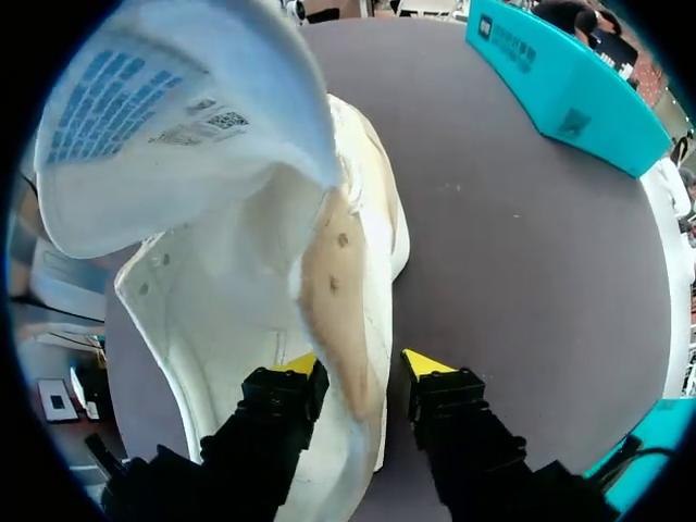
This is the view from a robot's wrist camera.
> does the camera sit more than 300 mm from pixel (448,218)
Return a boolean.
False
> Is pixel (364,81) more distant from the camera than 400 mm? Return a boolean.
False
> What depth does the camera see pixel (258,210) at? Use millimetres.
176
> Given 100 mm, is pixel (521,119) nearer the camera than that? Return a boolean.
False
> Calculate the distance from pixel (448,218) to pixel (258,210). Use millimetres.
155
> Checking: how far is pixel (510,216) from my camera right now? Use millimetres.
159
